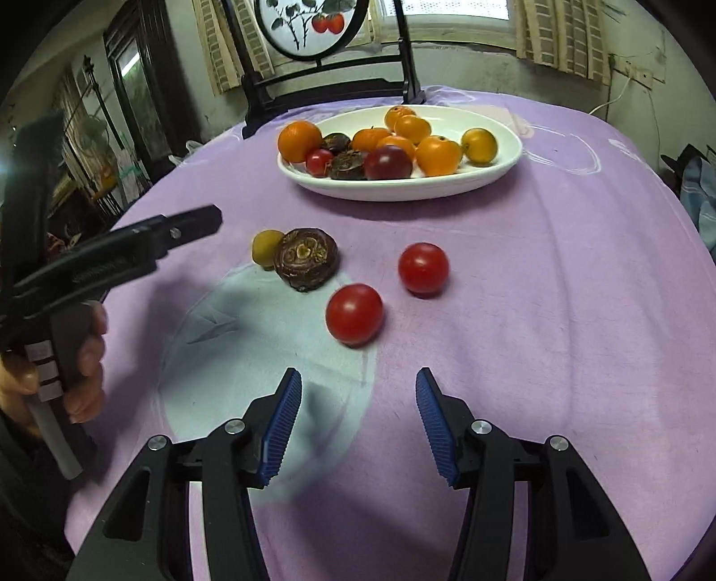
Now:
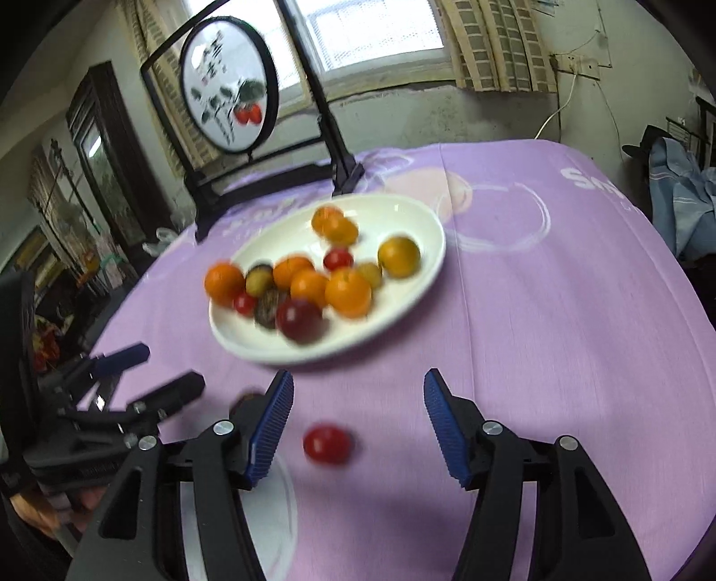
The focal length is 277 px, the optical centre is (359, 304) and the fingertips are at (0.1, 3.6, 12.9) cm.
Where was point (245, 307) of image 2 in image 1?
[320, 161]
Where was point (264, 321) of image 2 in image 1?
[345, 170]
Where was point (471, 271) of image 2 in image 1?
[539, 173]
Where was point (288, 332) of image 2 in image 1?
[377, 174]
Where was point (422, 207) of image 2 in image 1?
[495, 122]
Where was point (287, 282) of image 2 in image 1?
[370, 143]
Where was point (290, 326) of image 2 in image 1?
[382, 167]
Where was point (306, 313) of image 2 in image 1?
[399, 160]
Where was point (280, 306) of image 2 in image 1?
[369, 154]
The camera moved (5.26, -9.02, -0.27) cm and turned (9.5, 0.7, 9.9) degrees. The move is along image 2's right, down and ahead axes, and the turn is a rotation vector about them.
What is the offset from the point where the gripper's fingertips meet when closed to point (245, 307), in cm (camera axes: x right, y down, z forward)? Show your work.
In image 1: (320, 161)
Lens distortion: too large to triangulate
Depth by eye ≈ 25.8 cm
Right of the camera ≈ -11.3 cm
Down from the camera ≈ 0.2 cm
From the fingertips = (right, down, depth) - fingertips = (-11.3, 0.2, 25.8) - (0.1, 3.6, 12.9) = (-11.4, -3.4, 12.9) cm
Would the fingertips close on that exact spot? no
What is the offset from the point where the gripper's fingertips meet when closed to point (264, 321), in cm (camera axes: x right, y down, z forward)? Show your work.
In image 1: (345, 170)
Lens distortion: too large to triangulate
Depth by eye ≈ 23.7 cm
Right of the camera ≈ -8.5 cm
Down from the camera ≈ 1.5 cm
From the fingertips = (right, down, depth) - fingertips = (-8.5, 1.5, 23.7) - (0.1, 3.6, 12.9) = (-8.6, -2.1, 10.8) cm
Would the fingertips close on that exact spot? no
